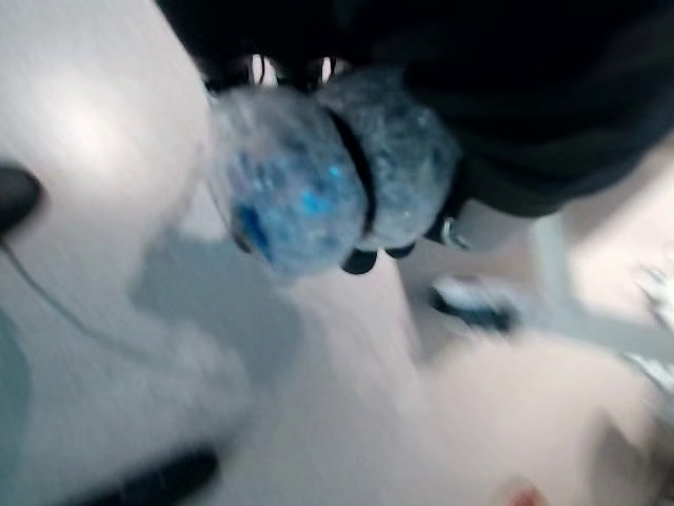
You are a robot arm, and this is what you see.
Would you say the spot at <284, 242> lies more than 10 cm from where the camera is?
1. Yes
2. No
2

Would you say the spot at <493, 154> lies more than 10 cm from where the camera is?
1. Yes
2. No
2

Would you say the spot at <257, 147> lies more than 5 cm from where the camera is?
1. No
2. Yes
2

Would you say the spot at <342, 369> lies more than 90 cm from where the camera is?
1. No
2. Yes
1

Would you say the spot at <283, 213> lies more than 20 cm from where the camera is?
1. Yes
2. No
2

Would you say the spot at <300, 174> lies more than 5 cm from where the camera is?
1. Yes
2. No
1

